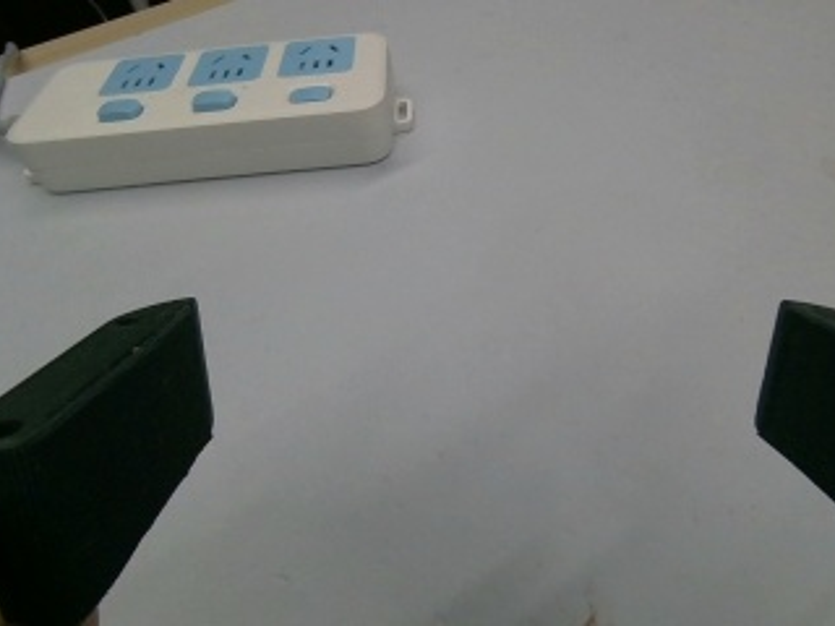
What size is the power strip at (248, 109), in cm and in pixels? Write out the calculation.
Real size ≈ 16.7 cm
Edges: (8, 134), (392, 95)
Size in pixels = sqrt((392 - 8)^2 + (134 - 95)^2) = 386 px
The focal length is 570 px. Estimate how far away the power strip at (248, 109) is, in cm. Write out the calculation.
Depth = focal length * real size / size in pixels = 570 * 16.7 / 386 = 24.7 cm
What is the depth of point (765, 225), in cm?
20.8
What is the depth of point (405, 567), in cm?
14.5
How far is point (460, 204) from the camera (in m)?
0.23
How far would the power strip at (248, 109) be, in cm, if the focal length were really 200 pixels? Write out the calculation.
Depth = focal length * real size / size in pixels = 200 * 16.7 / 386 = 8.7 cm
